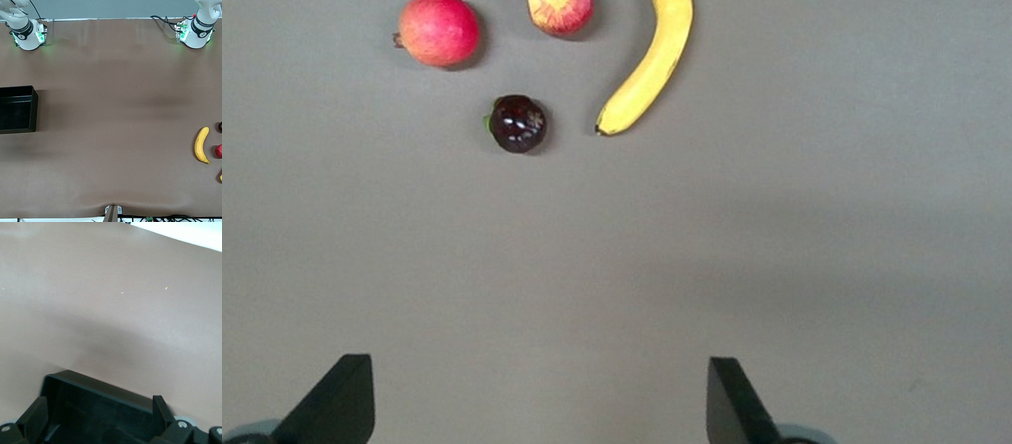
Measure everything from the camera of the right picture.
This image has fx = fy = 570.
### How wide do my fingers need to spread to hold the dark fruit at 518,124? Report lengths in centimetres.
Approximately 5.9 cm.

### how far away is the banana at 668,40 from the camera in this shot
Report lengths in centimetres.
Approximately 57.0 cm.

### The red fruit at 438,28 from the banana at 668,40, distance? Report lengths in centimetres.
Approximately 22.8 cm.

